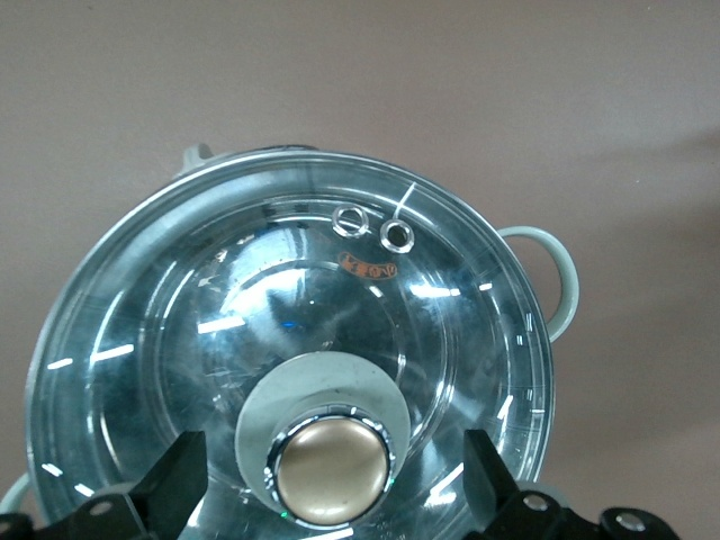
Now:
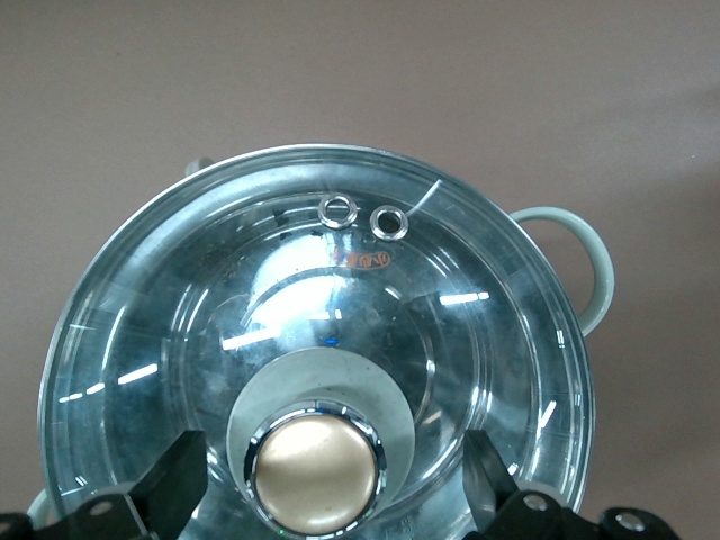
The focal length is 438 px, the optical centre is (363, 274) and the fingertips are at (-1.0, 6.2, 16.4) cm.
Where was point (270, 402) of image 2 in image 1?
[280, 401]
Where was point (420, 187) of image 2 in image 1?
[425, 203]
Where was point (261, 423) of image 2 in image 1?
[278, 425]
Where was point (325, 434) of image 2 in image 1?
[342, 435]
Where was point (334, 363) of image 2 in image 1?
[343, 367]
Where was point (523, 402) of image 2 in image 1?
[489, 397]
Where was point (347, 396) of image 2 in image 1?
[353, 397]
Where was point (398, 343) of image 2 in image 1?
[372, 337]
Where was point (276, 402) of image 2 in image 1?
[286, 401]
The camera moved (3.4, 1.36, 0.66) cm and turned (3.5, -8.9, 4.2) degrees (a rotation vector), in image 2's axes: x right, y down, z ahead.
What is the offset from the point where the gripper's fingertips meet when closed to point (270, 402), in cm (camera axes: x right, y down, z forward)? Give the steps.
In image 1: (280, 401)
Lens distortion: small
Corrected for the turn = (280, 401) rotated by (-3.5, 8.9, -4.2) degrees = (358, 432)
Disparity in x = 358 - 270 = 88 px
Pixels from centre = 358 - 363 = -5 px
Depth = (focal length × move right - pixels from centre × move ahead) / disparity = (438 × 3.4 - (-5) × 0.66) / 88 = (1489.2 - (-3.3)) / 88 = 1492.5 / 88 = 17.0 cm
Right of the camera = (x - centre x) × depth / focal length = (270 - 363) × 17.0 / 438 = -3.6 cm
Down from the camera = (y - centre y) × depth / focal length = (402 - 274) × 17.0 / 438 = 5.0 cm
From the fingertips = (right, down, depth) - fingertips = (-3.6, 5.0, 17.0) - (-1.0, 6.2, 16.4) = (-2.6, -1.2, 0.6) cm
Is that point where the fingertips would close? maybe
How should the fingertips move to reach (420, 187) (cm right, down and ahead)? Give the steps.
In image 1: (425, 203)
Lens distortion: small
Corrected for the turn = (425, 203) rotated by (-3.5, 8.9, -4.2) degrees = (491, 221)
Disparity in x = 491 - 420 = 71 px
Pixels from centre = 491 - 363 = 128 px
Depth = (focal length × move right - pixels from centre × move ahead) / disparity = (438 × 3.4 - 128 × 0.66) / 71 = (1489.2 - 84.48) / 71 = 1404.72 / 71 = 19.8 cm
Right of the camera = (x - centre x) × depth / focal length = (420 - 363) × 19.8 / 438 = 2.6 cm
Down from the camera = (y - centre y) × depth / focal length = (187 - 274) × 19.8 / 438 = -3.9 cm
From the fingertips = (right, down, depth) - fingertips = (2.6, -3.9, 19.8) - (-1.0, 6.2, 16.4) = (3.6, -10.1, 3.4) cm
Is that point where the fingertips would close? no
